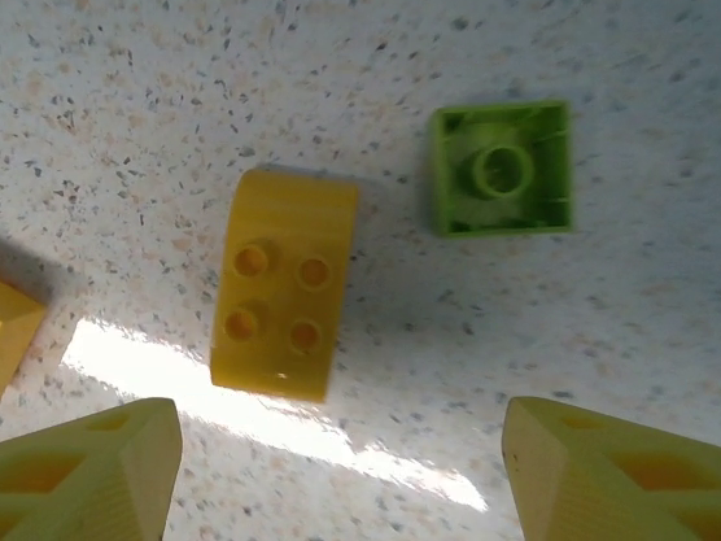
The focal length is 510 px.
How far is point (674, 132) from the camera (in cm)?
14.2
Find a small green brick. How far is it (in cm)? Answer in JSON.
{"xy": [501, 155], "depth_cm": 12.4}
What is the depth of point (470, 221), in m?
0.13
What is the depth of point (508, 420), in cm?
9.1
